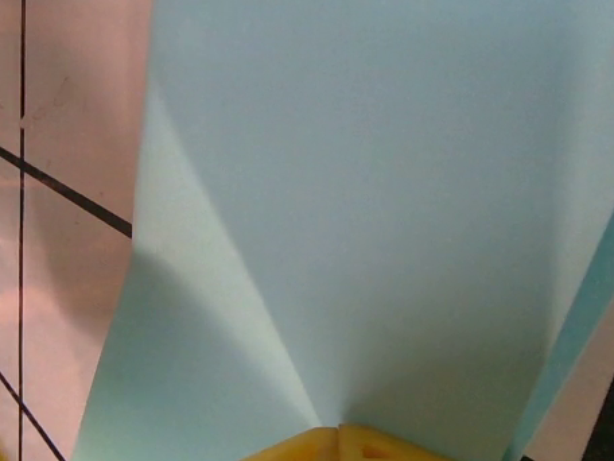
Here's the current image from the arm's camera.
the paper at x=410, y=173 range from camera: 8.0 cm
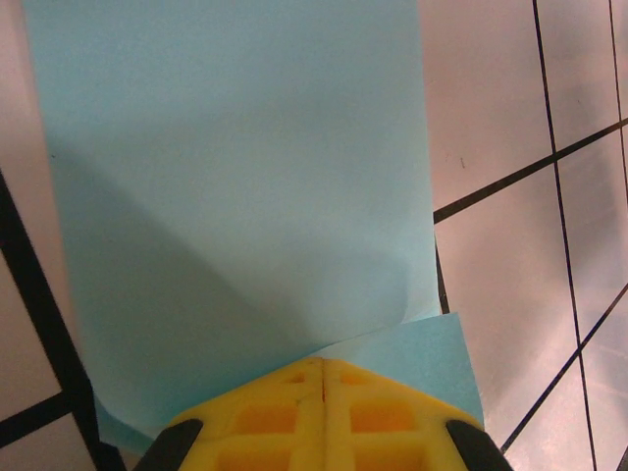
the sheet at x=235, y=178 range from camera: 8.3 cm
